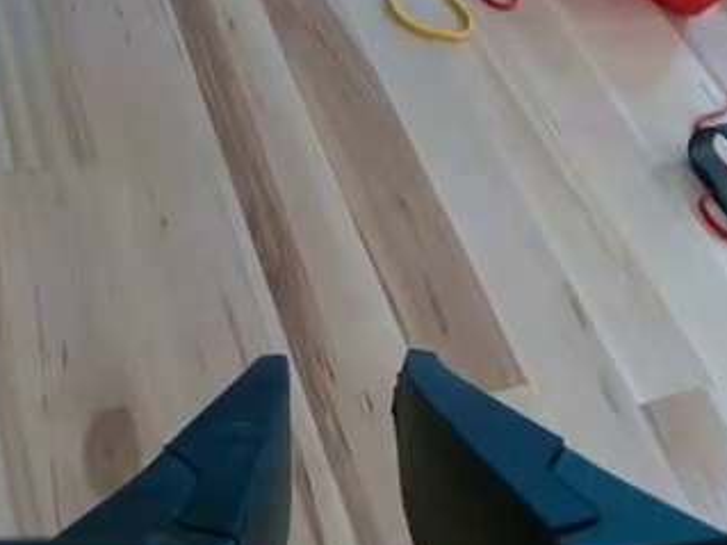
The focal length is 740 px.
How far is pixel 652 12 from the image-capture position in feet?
1.53

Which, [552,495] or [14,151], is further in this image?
[14,151]

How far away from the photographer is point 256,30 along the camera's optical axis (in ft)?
1.08

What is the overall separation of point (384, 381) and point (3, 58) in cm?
18.9

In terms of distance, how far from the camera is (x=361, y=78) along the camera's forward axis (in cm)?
33.8

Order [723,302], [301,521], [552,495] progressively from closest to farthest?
[552,495] → [301,521] → [723,302]

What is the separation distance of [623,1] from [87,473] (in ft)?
1.35

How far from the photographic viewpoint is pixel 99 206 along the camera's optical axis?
25.2cm

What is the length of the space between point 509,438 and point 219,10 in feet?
0.97

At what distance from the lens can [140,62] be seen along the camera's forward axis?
0.29 meters

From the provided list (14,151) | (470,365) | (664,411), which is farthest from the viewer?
(664,411)

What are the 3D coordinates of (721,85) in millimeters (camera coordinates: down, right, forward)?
(-109, 205, 448)

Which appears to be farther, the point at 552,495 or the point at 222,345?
the point at 222,345

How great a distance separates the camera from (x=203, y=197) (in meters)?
0.27

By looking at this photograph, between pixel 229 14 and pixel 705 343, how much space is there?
0.25 meters

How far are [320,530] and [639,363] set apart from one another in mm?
156

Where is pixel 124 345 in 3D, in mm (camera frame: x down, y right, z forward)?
(23, -77, 230)

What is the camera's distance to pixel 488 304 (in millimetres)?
297

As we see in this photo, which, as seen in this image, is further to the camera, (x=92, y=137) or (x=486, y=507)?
(x=92, y=137)

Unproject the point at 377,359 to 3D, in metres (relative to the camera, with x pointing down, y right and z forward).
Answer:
(0.031, 0.004, 0.264)

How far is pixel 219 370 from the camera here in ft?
0.78

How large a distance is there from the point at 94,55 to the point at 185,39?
0.04 m

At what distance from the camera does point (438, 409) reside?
8.5 cm
